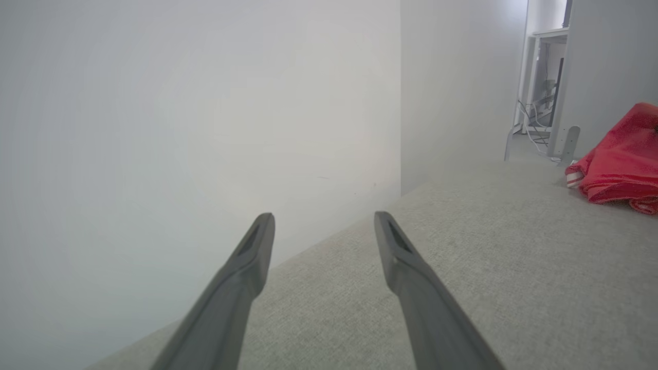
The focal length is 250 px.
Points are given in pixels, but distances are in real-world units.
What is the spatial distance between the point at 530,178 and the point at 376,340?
0.355 meters

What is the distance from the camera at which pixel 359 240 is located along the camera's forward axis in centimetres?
29.4

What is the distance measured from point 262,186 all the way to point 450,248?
0.887ft

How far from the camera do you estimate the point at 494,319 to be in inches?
6.56

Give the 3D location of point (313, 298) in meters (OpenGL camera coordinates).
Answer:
(-0.012, -0.106, -0.215)

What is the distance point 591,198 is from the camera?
283mm

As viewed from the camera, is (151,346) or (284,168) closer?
(151,346)

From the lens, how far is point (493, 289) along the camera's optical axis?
190 mm

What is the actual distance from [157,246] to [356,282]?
0.856 ft

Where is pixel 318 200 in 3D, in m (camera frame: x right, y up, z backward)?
(-0.015, -0.044, -0.461)

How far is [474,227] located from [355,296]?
0.157 m

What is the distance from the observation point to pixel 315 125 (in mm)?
424

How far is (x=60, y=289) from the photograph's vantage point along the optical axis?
25.7cm

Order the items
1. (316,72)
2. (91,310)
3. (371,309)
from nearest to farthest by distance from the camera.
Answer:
(371,309) < (91,310) < (316,72)

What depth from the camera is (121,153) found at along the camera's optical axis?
10.56 inches

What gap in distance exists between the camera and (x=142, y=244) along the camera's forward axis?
304mm

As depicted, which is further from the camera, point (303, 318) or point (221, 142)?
point (221, 142)

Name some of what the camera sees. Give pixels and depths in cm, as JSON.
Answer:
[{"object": "pale wall", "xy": [180, 129], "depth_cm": 30.2}]
